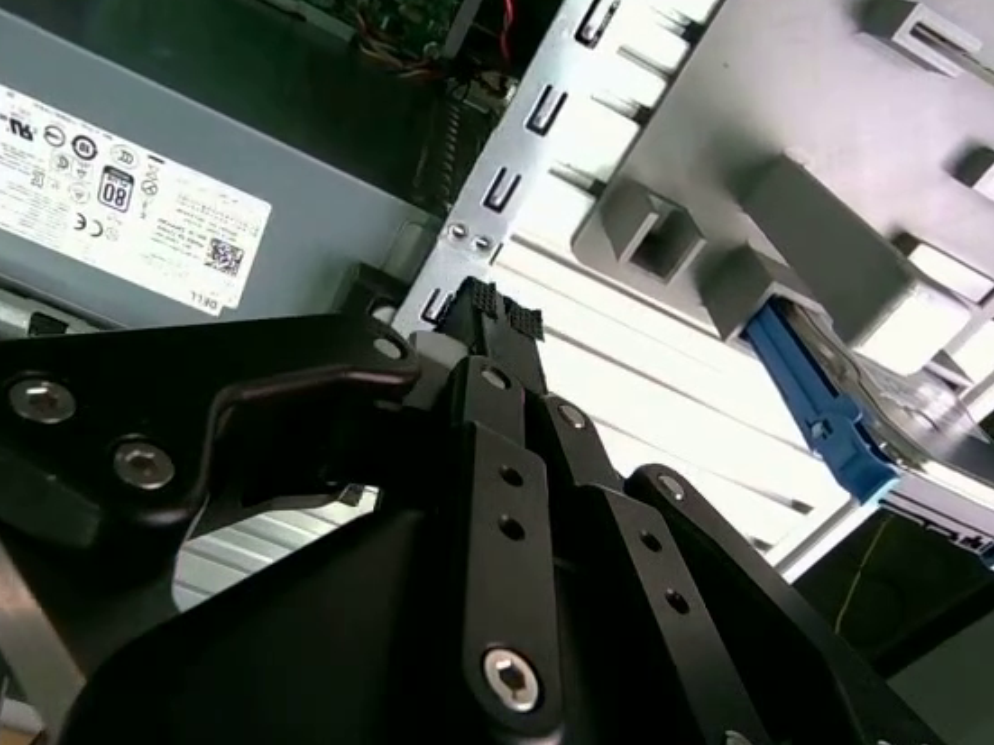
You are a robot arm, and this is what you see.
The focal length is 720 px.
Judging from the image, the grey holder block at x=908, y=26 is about 1.7 inches long.
